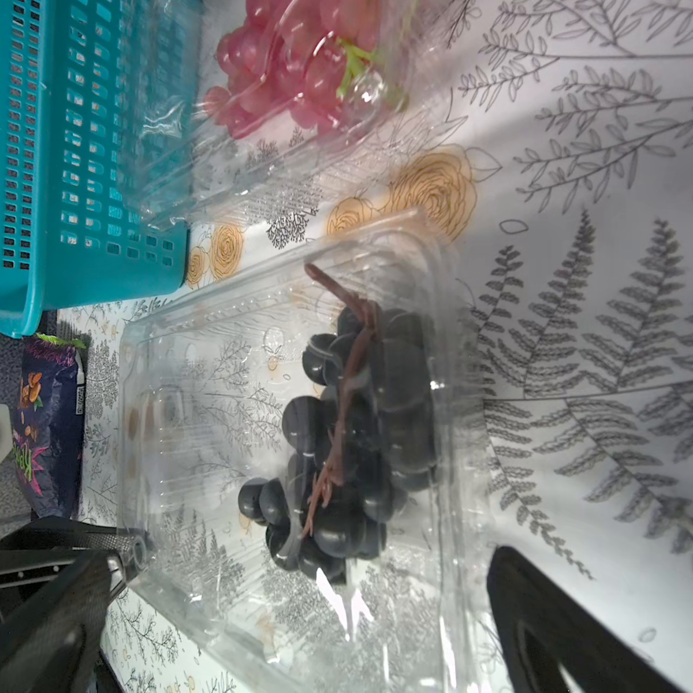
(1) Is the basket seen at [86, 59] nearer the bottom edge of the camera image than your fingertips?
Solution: No.
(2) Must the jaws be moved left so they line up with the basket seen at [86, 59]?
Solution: yes
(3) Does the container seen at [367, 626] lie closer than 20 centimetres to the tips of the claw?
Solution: yes
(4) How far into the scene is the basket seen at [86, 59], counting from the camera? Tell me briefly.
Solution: Around 22.2 centimetres.
